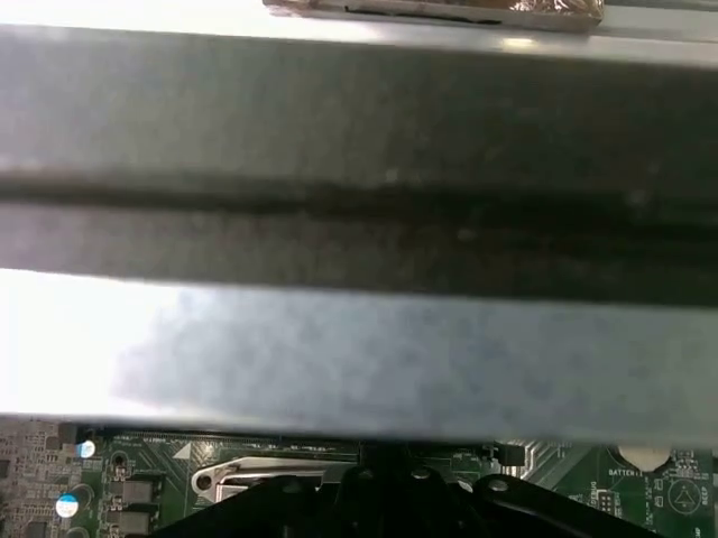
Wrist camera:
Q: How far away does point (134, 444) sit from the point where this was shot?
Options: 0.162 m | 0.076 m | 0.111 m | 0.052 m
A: 0.162 m
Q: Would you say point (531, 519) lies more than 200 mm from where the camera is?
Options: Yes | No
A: No
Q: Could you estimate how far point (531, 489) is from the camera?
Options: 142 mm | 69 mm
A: 142 mm
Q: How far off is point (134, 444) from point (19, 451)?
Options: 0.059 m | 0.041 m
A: 0.041 m
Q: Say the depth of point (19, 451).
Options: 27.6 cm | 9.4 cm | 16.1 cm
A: 16.1 cm
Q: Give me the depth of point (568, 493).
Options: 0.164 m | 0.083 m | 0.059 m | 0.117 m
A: 0.164 m
